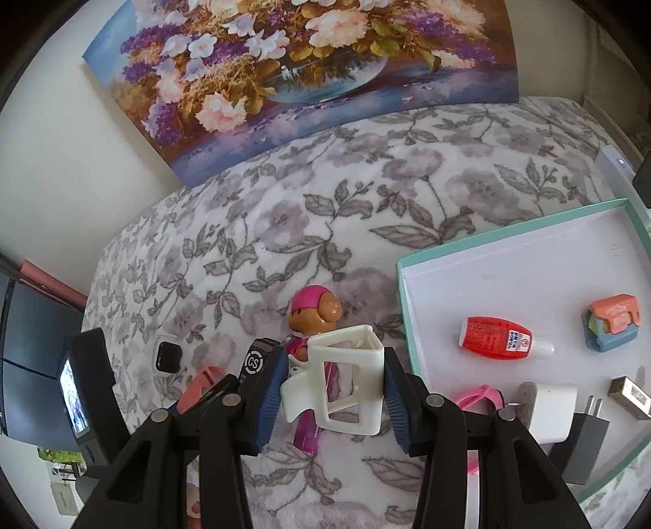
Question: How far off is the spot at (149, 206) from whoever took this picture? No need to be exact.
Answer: 49 cm.

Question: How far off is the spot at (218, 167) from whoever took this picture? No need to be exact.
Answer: 36 cm.

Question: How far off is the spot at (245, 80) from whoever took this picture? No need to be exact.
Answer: 24 cm.

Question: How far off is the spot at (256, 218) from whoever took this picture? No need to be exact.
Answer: 29 cm.

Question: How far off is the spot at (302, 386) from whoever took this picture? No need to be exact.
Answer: 11 cm.

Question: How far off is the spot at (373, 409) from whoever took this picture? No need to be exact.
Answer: 10 cm.

